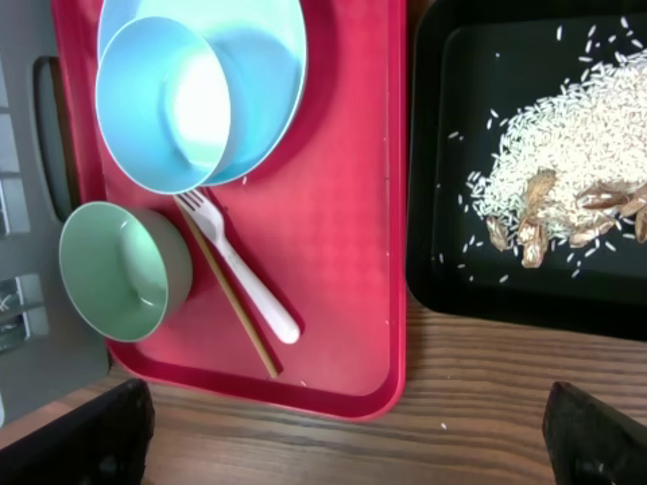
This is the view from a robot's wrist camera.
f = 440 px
depth of the point at column 518, row 200
Options: 272 mm | 172 mm
272 mm
How far into the scene is the point at column 121, row 399, counting from the camera?
Options: 85 mm | 51 mm | 31 mm | 142 mm
85 mm
Check whether the distance from the camera to the point at column 421, row 435 is below 150 mm.
Options: No | Yes
No
Along the viewing direction, how far away is the point at column 293, row 131?
Options: 177 mm | 327 mm
327 mm
